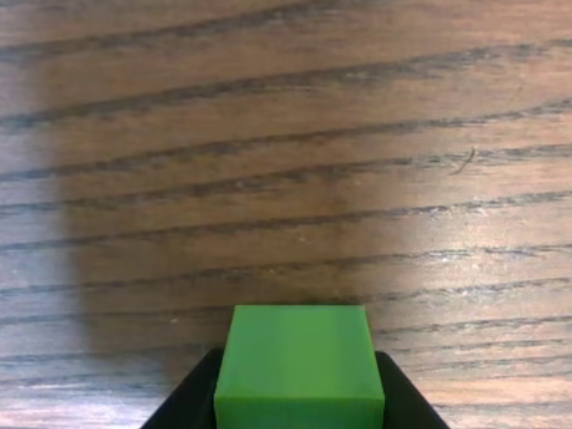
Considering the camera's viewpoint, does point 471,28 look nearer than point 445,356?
Yes

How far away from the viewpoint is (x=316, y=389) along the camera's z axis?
0.240 feet

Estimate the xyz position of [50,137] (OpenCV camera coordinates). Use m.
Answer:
(-0.042, -0.014, 0.088)

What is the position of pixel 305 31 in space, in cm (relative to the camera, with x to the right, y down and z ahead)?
(0.3, -3.1, 8.2)

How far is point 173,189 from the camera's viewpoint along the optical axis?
0.091 m

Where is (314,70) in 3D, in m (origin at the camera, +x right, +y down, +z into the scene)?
(0.005, -0.025, 0.084)

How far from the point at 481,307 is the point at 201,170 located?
2.51 inches

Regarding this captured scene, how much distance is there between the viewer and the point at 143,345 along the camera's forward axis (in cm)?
10.3

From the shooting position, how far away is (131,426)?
6.8cm

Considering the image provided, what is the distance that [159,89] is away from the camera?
85 mm

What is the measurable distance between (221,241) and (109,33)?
0.136 feet

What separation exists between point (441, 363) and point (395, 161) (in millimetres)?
47

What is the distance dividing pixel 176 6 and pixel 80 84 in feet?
0.071

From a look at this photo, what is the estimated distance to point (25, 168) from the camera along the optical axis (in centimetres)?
9.0

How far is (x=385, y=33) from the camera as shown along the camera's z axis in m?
0.082

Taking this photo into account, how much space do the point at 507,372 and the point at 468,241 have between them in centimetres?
3.5

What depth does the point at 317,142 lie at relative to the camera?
88 mm

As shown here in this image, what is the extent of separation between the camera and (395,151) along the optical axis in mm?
88

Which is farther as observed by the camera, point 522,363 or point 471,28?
point 522,363

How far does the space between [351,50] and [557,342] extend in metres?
0.076

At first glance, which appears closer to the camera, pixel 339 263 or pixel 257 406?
pixel 257 406
